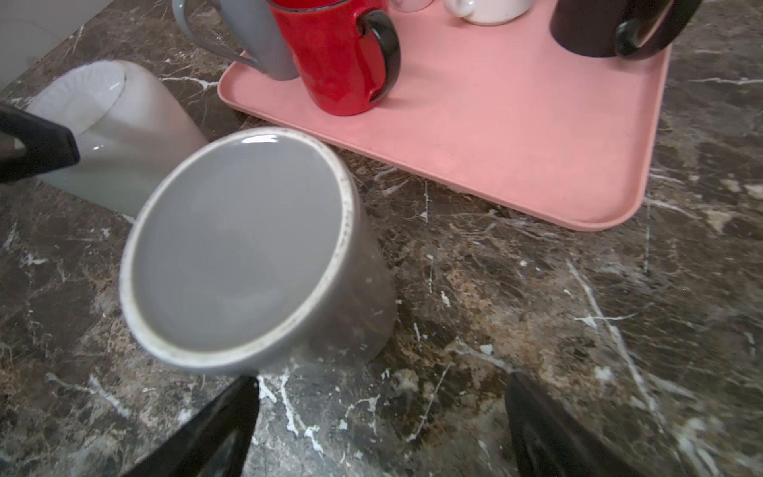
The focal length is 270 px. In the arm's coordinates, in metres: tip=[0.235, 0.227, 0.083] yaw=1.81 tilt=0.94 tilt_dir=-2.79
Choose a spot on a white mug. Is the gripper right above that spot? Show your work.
White mug: pixel (124, 136)
Spot straight below the gripper: (399, 385)
Offset right in the image: about -0.155 m
Offset up in the image: about 0.123 m
Image right, in the arm's axes = (cos(yaw), sin(yaw)) = (cos(1.81), sin(1.81)) = (-0.237, 0.972)
Image up, in the arm's axes = (-sin(yaw), cos(yaw)) = (-0.972, -0.237)
Move = offset right * image right + offset up * image up = -0.155 * (-0.237, 0.972) + 0.123 * (-0.972, -0.237) = (-0.083, -0.180) m
New position = tip + move = (0.235, 0.227) + (-0.083, -0.180) = (0.152, 0.047) m
Distance to move = sqrt((-0.083)^2 + (-0.180)^2) = 0.198 m
Lined up (within 0.02 m)? 0.198 >= 0.02, so no
